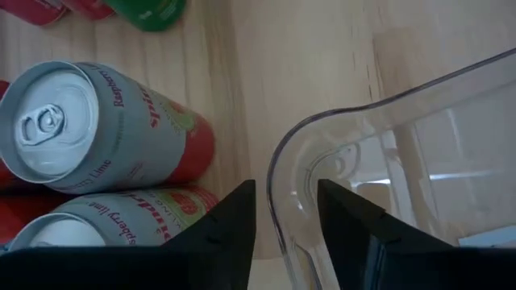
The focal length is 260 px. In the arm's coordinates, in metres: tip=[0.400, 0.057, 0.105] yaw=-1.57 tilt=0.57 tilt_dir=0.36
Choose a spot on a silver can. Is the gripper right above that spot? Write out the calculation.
Silver can: pixel (95, 131)
Where the gripper would land: (301, 193)
Offset right in the image ≈ -0.076 m
Offset up in the image ≈ 0.026 m
Image right, in the arm's axes = (cos(yaw), sin(yaw)) = (cos(-1.57), sin(-1.57)) = (0.001, -1.000)
Image up, in the arm's axes = (-sin(yaw), cos(yaw)) = (1.000, 0.001)
Move = offset right × image right + offset up × image up = -0.076 × (0.001, -1.000) + 0.026 × (1.000, 0.001) = (0.026, 0.076) m
New position = tip + move = (0.400, 0.057) + (0.026, 0.076) = (0.426, 0.133) m
Length of the move = √(0.026² + 0.076²) = 0.080 m
Lined up (within 0.02 m)? 0.080 ≥ 0.02, so no
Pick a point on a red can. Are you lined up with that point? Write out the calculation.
Red can: pixel (101, 13)
Where the gripper would land: (301, 193)
Offset right in the image ≈ -0.181 m
Offset up in the image ≈ 0.170 m
Image right, in the arm's axes = (cos(yaw), sin(yaw)) = (cos(-1.57), sin(-1.57)) = (0.001, -1.000)
Image up, in the arm's axes = (-sin(yaw), cos(yaw)) = (1.000, 0.001)
Move = offset right × image right + offset up × image up = -0.181 × (0.001, -1.000) + 0.170 × (1.000, 0.001) = (0.170, 0.181) m
New position = tip + move = (0.400, 0.057) + (0.170, 0.181) = (0.570, 0.238) m
Length of the move = √(0.170² + 0.181²) = 0.248 m
Lined up (within 0.02 m)? 0.248 ≥ 0.02, so no
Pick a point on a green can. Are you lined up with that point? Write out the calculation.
Green can: pixel (151, 14)
Where the gripper would land: (301, 193)
Offset right in the image ≈ -0.119 m
Offset up in the image ≈ 0.151 m
Image right, in the arm's axes = (cos(yaw), sin(yaw)) = (cos(-1.57), sin(-1.57)) = (0.001, -1.000)
Image up, in the arm's axes = (-sin(yaw), cos(yaw)) = (1.000, 0.001)
Move = offset right × image right + offset up × image up = -0.119 × (0.001, -1.000) + 0.151 × (1.000, 0.001) = (0.151, 0.119) m
New position = tip + move = (0.400, 0.057) + (0.151, 0.119) = (0.551, 0.176) m
Length of the move = √(0.151² + 0.119²) = 0.192 m
Lined up (within 0.02 m)? 0.192 ≥ 0.02, so no
